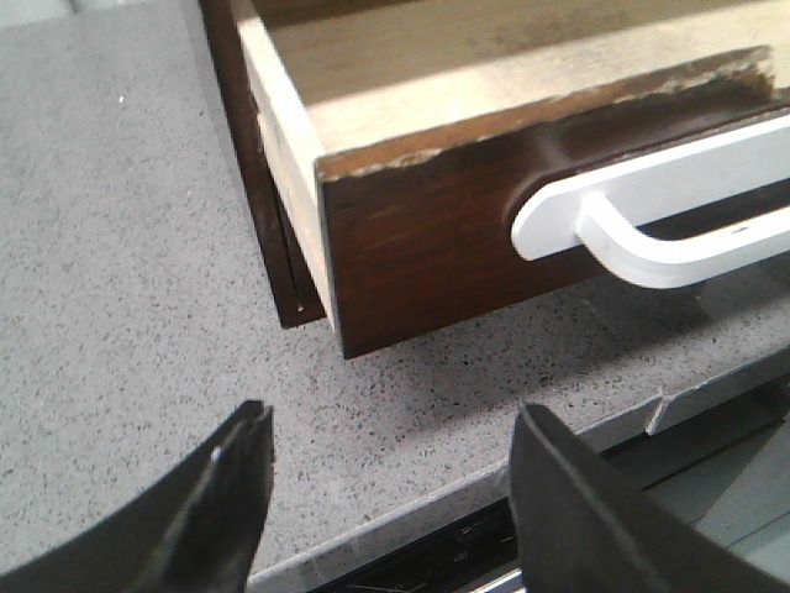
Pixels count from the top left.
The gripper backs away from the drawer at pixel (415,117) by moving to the left.
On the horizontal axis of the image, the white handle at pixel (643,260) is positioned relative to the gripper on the right.
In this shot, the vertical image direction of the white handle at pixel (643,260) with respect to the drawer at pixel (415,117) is down.
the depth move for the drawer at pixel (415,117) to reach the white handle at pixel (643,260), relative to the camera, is closer
